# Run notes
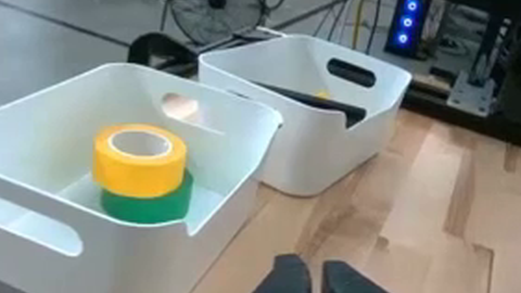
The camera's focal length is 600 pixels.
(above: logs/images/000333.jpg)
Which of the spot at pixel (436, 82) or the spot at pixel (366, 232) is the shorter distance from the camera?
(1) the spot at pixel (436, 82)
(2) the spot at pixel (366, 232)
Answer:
2
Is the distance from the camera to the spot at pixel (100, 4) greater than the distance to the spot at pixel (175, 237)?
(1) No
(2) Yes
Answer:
2
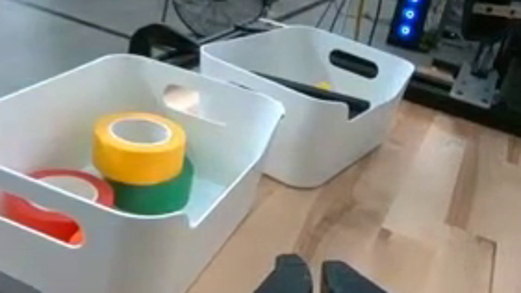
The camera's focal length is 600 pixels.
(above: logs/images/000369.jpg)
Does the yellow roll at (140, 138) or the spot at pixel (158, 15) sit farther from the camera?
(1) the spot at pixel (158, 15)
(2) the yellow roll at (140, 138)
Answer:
1
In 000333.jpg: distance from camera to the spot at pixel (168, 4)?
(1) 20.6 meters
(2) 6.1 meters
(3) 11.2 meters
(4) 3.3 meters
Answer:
4
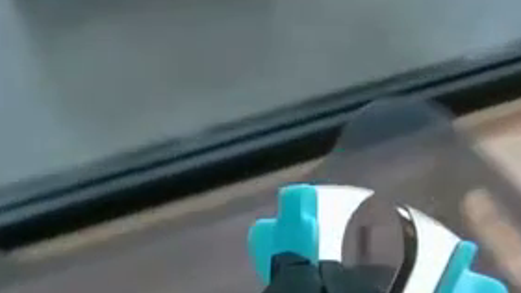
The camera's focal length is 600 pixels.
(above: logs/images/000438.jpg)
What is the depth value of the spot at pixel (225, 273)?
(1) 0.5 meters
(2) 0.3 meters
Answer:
2
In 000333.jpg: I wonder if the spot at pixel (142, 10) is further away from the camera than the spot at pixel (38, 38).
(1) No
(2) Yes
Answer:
2
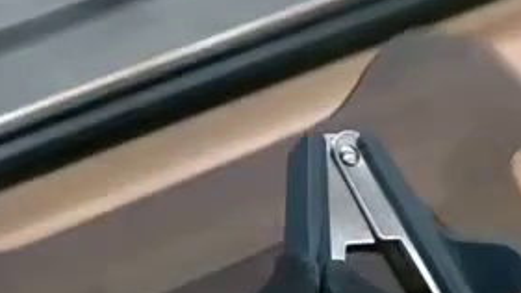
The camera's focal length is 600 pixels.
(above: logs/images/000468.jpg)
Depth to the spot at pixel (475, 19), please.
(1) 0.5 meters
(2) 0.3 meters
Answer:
2
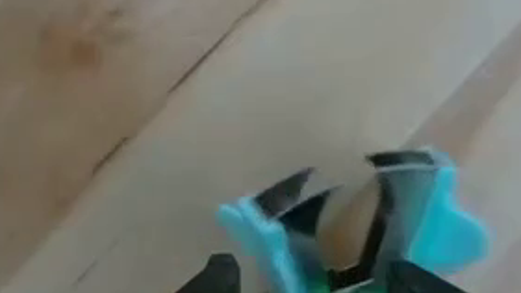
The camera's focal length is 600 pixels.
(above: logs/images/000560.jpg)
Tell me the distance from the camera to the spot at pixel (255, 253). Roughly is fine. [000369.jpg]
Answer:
0.4 meters
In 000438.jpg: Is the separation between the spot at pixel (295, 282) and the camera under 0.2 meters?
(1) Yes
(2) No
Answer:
1
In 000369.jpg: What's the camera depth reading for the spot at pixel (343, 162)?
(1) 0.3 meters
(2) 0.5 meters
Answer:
2
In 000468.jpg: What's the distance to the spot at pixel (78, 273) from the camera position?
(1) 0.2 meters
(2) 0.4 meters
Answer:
1
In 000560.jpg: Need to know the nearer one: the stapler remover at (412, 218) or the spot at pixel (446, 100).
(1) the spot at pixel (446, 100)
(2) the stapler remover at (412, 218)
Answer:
2
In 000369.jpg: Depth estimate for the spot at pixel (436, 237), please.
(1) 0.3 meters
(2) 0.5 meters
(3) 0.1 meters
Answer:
2
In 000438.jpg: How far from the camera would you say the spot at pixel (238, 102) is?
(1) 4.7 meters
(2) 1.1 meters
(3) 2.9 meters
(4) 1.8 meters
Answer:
4
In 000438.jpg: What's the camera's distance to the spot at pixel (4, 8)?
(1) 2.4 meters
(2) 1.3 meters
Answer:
1
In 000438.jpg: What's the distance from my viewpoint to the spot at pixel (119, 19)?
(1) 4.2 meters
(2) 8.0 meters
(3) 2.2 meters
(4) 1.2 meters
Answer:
3
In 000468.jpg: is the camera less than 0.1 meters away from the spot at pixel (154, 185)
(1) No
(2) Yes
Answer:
1
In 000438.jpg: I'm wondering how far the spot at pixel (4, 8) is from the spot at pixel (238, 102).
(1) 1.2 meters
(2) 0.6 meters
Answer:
1
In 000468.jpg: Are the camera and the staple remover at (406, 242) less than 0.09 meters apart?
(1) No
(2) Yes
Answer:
1
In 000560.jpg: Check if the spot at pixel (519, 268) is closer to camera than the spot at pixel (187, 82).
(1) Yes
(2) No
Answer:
2
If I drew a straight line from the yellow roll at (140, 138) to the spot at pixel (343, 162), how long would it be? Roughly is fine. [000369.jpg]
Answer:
0.2 meters
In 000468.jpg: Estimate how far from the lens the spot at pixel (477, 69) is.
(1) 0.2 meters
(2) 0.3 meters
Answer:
2
